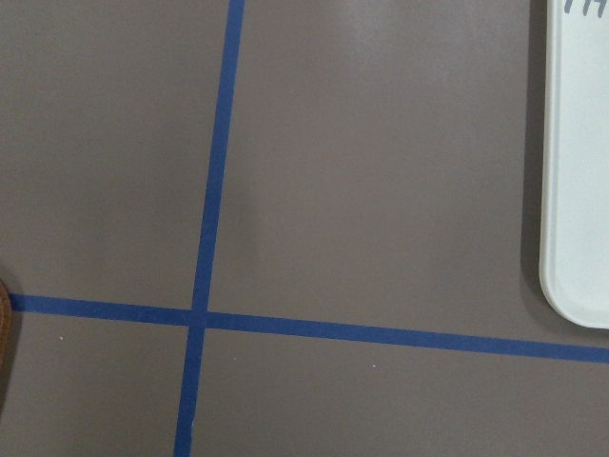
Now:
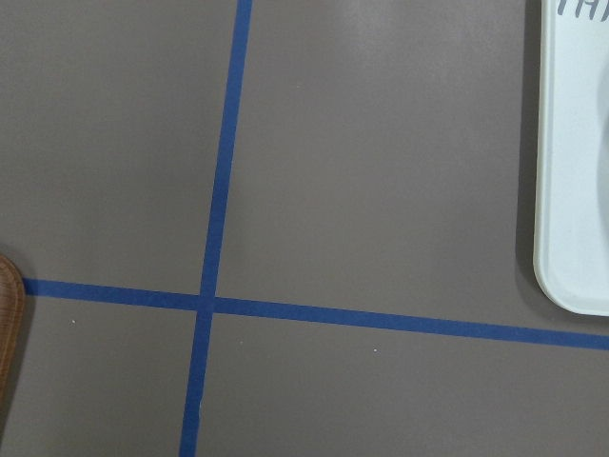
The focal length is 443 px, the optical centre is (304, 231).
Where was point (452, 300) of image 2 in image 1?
[454, 313]
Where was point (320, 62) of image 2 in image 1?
[315, 66]
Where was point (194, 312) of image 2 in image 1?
[186, 328]
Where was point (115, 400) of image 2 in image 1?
[105, 419]
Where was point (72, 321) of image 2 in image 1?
[60, 338]
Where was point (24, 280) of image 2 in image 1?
[10, 296]
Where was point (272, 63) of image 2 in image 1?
[265, 67]
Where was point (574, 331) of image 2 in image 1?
[582, 344]
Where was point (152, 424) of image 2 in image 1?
[143, 444]
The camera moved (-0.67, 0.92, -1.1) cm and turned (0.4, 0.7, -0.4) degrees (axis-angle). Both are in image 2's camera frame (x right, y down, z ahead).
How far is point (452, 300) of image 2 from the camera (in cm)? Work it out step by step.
Match in image 1: (454, 313)
Lens distortion: small
With the camera's turn undone = (454, 313) rotated by (-0.4, -0.7, 0.4) degrees = (448, 317)
Parallax in y = 317 - 300 = 17 px
Pixels from centre = 317 - 231 = 86 px
Depth = (focal length * move down - pixels from centre * move ahead) / parallax = (443 * 0.92 - 86 * (-1.1)) / 17 = (407.56 - (-94.6)) / 17 = 502.16 / 17 = 29.5 cm
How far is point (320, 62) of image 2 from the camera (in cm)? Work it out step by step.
Match in image 1: (315, 66)
Lens distortion: small
With the camera's turn undone = (315, 66) rotated by (-0.4, -0.7, 0.4) degrees = (311, 70)
Parallax in x = 311 - 320 = -9 px, too small to triangulate
Estimated depth ≈ 31.0 cm
